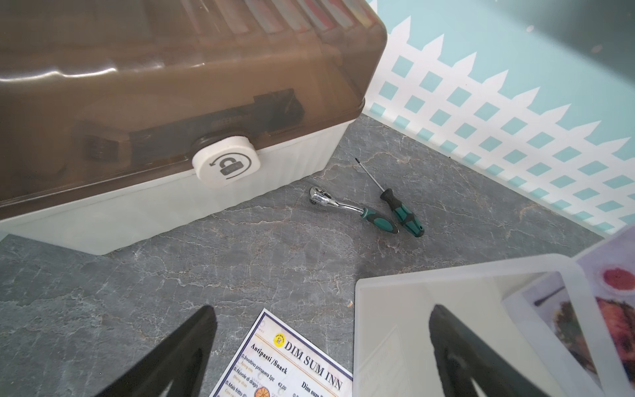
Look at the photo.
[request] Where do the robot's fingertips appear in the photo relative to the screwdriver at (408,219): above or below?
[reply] Below.
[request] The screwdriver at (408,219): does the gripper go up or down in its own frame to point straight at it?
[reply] Down.
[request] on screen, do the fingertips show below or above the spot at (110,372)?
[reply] Above.
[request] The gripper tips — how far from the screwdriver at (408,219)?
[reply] 29.4 cm.
